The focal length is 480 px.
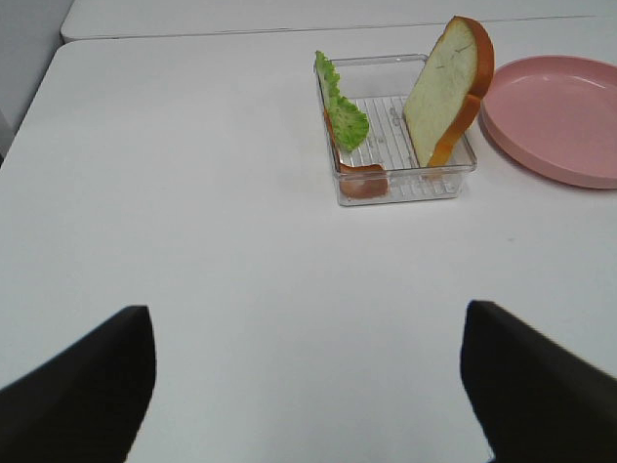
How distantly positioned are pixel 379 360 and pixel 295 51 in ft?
1.463

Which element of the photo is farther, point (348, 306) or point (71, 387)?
point (348, 306)

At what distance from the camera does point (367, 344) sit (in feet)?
1.263

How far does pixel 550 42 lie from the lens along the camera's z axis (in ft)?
2.172

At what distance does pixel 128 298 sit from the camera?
1.344 feet

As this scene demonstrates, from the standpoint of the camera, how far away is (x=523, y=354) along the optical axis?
9.3 cm

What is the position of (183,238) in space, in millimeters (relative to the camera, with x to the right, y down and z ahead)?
(-117, 7, 449)

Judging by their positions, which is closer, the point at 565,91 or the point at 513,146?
the point at 513,146

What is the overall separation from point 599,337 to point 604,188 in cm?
16.7

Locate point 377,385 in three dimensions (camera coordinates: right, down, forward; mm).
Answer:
(51, 114, 364)

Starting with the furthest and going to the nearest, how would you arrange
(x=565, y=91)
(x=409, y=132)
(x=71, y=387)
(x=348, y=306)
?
(x=565, y=91) > (x=409, y=132) > (x=348, y=306) > (x=71, y=387)

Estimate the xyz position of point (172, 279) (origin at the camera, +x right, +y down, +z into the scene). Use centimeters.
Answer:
(-11.8, 4.2, 42.1)

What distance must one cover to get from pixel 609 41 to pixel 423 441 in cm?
62.1

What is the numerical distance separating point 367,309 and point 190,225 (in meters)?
0.185

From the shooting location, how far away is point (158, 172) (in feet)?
1.649

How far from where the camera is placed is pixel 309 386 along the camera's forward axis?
0.364 m

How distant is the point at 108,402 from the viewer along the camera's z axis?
3.81 inches

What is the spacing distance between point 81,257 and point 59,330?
0.071m

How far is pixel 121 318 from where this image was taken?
4.21 inches

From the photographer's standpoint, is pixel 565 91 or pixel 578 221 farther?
pixel 565 91

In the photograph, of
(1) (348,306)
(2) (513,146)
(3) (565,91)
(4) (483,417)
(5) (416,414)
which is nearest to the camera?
(4) (483,417)

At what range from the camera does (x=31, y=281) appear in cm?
42.0

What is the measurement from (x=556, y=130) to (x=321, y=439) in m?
0.419
